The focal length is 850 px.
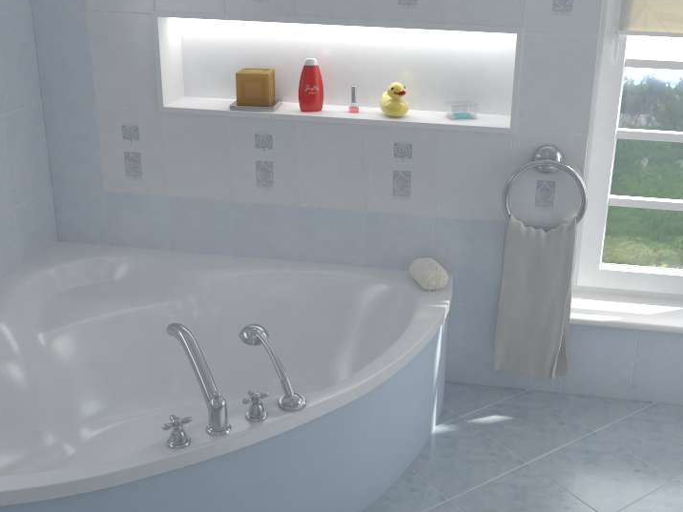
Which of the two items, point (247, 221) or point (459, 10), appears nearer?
point (459, 10)

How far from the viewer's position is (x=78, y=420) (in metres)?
2.89

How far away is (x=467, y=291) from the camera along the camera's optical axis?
310 cm

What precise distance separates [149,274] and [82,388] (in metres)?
0.50

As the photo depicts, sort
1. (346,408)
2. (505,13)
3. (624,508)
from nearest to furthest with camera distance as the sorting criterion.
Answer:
(346,408) → (624,508) → (505,13)

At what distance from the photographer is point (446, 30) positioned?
2.97m

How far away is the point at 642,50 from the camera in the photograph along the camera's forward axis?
2.86m

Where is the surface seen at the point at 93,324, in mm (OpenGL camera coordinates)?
(-841, -233, -2956)

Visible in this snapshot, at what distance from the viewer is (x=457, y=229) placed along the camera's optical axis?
3.02 meters

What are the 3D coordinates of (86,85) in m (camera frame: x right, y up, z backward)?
(-0.92, 0.62, -3.13)

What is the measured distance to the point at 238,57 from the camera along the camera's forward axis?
125 inches

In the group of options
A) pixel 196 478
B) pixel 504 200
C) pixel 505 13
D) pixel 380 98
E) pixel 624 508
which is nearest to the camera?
pixel 196 478

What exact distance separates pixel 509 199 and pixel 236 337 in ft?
3.60

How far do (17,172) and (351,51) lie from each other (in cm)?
126

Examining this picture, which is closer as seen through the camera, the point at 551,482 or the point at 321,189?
the point at 551,482

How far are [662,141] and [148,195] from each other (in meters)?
1.90

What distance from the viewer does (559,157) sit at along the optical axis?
2836 millimetres

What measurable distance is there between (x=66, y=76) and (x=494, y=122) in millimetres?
1557

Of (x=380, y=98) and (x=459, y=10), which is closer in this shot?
(x=459, y=10)

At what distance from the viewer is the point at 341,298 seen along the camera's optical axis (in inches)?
122

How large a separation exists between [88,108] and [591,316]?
78.4 inches

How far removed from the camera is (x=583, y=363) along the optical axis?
10.2 ft

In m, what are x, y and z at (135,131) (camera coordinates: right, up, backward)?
(-0.75, 0.46, -3.15)
